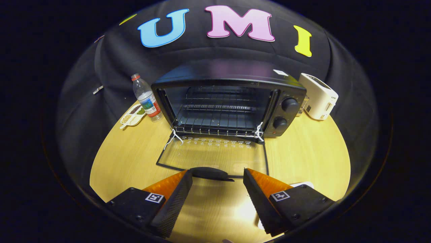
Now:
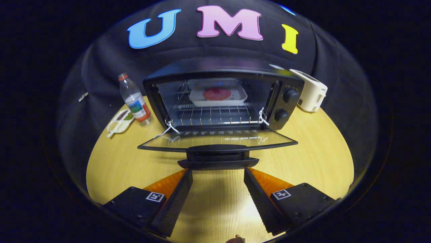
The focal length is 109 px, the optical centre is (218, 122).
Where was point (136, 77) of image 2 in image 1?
[149, 74]
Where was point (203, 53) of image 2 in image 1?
[215, 54]
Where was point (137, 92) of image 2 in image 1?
[149, 91]
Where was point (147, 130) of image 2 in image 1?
[157, 125]
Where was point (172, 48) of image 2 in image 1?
[184, 48]
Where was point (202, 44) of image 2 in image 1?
[212, 44]
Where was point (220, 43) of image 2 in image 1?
[231, 44]
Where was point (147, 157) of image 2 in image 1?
[154, 149]
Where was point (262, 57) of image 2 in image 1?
[274, 59]
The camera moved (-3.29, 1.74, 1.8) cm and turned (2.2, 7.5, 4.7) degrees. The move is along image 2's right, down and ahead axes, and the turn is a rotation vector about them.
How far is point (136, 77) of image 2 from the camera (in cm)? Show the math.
Same point in image 1: (149, 74)
Lens distortion: too large to triangulate
Depth ≈ 46.0 cm
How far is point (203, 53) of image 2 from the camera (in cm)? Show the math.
Same point in image 1: (215, 54)
Lens distortion: too large to triangulate
Depth ≈ 43.5 cm
